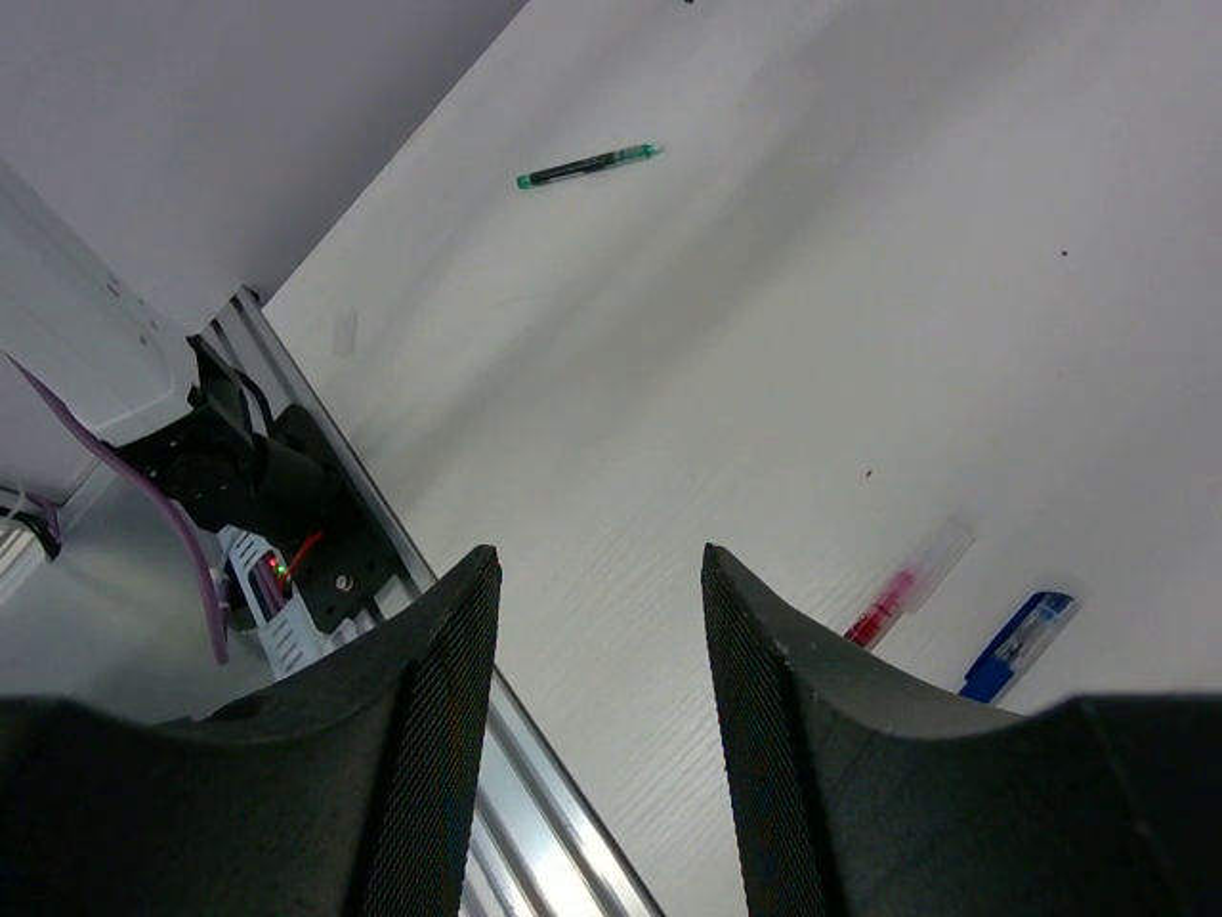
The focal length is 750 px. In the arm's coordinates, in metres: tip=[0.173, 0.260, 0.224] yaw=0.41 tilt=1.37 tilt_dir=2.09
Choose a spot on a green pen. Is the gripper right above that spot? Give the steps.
Green pen: pixel (642, 151)
Going straight down, the gripper lands at: (842, 711)
Offset right in the image ≈ -0.075 m
Offset up in the image ≈ 0.374 m
Image right, in the arm's axes = (cos(yaw), sin(yaw)) = (cos(0.41), sin(0.41)) = (0.917, 0.399)
Image up, in the arm's axes = (-sin(yaw), cos(yaw)) = (-0.399, 0.917)
Move = offset right * image right + offset up * image up = -0.075 * (0.917, 0.399) + 0.374 * (-0.399, 0.917) = (-0.218, 0.313) m
Goal = tip + move = (0.173, 0.260) + (-0.218, 0.313) = (-0.045, 0.573) m
Distance to move = sqrt((-0.218)^2 + 0.313^2) = 0.381 m
Lined up (within 0.02 m)? 0.381 >= 0.02, so no
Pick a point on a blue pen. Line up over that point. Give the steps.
Blue pen: pixel (1037, 621)
Going straight down, the gripper lands at: (842, 711)
Offset right in the image ≈ 0.081 m
Offset up in the image ≈ 0.026 m
Image right, in the arm's axes = (cos(yaw), sin(yaw)) = (cos(0.41), sin(0.41)) = (0.917, 0.399)
Image up, in the arm's axes = (-sin(yaw), cos(yaw)) = (-0.399, 0.917)
Move = offset right * image right + offset up * image up = 0.081 * (0.917, 0.399) + 0.026 * (-0.399, 0.917) = (0.064, 0.056) m
Goal = tip + move = (0.173, 0.260) + (0.064, 0.056) = (0.237, 0.316) m
Distance to move = sqrt(0.064^2 + 0.056^2) = 0.085 m
Lined up to begin with (within 0.02 m)? 0.085 >= 0.02, so no
